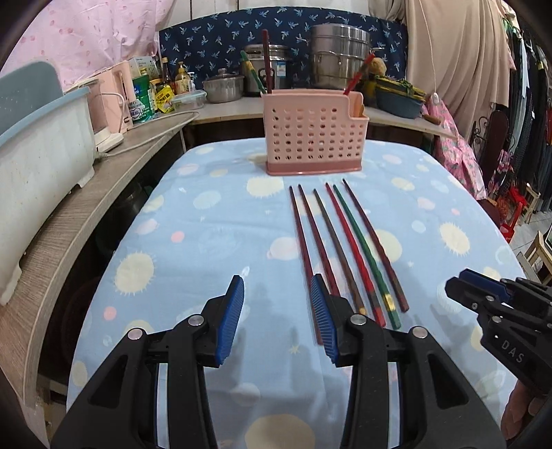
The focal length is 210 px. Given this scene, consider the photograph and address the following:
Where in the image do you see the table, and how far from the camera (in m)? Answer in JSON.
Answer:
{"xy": [193, 242], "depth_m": 0.256}

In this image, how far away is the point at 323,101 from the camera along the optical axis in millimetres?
284

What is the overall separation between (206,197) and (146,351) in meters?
0.29

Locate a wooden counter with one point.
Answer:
[68,207]

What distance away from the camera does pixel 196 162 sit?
429mm

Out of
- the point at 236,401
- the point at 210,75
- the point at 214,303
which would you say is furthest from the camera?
the point at 210,75

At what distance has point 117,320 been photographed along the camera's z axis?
0.556ft

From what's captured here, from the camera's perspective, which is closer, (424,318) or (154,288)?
(424,318)

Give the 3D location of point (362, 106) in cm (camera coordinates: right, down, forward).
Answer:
(15.9, -21.8, 32.9)

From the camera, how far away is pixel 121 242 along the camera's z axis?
258mm

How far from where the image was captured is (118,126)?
47.4 centimetres

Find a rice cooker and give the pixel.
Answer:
(265, 68)

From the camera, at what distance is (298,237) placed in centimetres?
25.8

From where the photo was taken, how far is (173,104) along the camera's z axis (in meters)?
0.67

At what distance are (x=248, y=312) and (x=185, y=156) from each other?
0.42 m

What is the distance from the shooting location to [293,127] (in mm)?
315

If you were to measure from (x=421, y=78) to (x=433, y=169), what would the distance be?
3.015 feet

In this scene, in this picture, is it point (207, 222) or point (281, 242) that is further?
point (207, 222)

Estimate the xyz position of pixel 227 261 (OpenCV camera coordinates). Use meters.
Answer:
(-0.056, 0.043, 0.235)

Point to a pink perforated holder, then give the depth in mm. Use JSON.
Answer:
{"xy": [312, 138], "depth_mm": 328}

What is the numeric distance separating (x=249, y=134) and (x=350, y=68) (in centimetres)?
50.7
